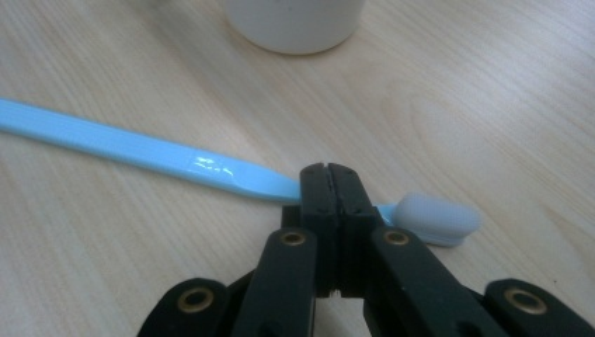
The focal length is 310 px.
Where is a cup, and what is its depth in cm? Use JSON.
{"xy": [298, 27], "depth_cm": 12.9}
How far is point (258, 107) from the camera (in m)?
0.131
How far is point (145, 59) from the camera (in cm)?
13.9
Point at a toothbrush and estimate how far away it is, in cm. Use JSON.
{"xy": [438, 219], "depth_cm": 9.0}
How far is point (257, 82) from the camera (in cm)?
13.6
